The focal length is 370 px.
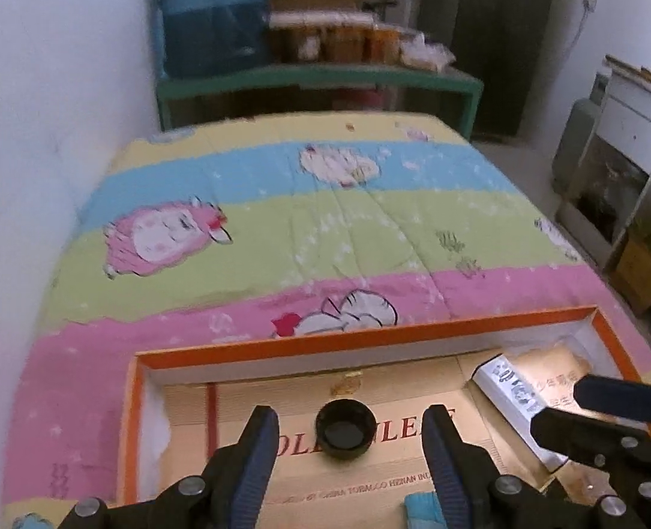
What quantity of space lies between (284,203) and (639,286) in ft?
4.09

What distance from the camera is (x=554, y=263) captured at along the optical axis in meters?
0.30

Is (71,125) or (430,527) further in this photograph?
(71,125)

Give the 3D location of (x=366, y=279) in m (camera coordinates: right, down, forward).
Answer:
(0.029, 0.010, 0.263)

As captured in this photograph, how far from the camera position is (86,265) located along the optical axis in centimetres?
27.5

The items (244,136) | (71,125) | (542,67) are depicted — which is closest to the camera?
(71,125)

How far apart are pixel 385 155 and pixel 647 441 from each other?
0.40 m

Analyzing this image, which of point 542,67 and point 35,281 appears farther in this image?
point 542,67

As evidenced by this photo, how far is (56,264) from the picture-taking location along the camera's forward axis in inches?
10.97

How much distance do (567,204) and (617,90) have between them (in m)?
0.55

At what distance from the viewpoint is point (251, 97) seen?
4.650ft

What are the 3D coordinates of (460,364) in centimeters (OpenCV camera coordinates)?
(8.2, 6.0, 20.8)

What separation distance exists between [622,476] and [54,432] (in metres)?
0.28

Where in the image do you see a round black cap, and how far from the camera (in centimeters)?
[345,431], 17.2 centimeters

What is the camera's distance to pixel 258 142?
0.45 m

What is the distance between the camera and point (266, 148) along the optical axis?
43.4 centimetres

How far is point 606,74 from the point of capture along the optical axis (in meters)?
1.11

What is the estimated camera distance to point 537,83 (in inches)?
70.31
